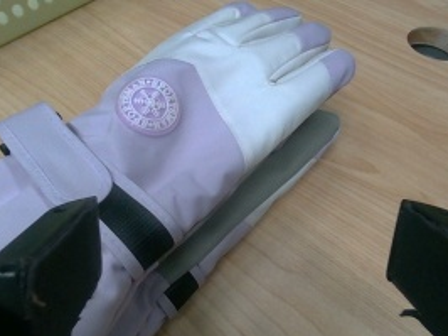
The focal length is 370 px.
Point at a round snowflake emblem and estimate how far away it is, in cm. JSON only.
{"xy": [147, 102], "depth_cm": 16.2}
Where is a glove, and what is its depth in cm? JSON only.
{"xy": [194, 113], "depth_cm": 17.0}
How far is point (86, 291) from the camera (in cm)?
8.5
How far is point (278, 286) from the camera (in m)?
0.196
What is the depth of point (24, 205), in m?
0.154
